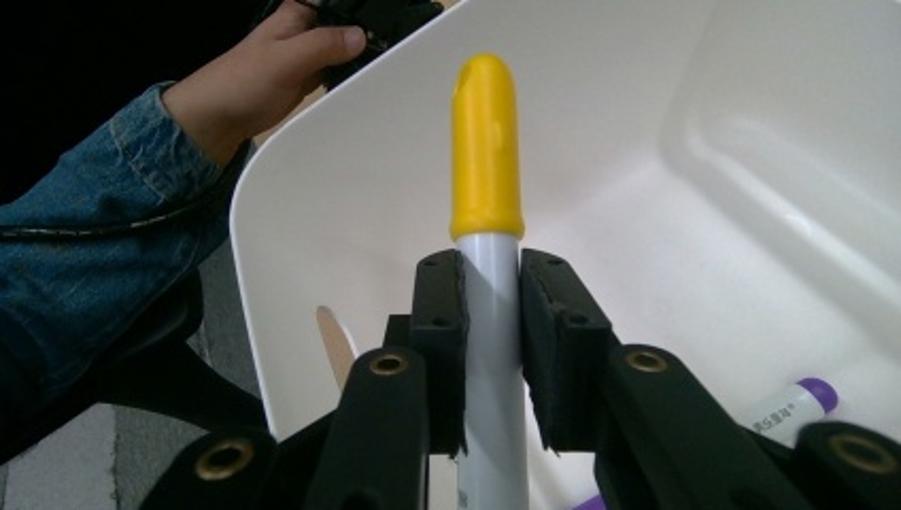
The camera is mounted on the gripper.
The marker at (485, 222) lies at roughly 3.8 inches from the camera.
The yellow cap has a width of 0.6 inches.
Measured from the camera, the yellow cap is 4.1 inches away.
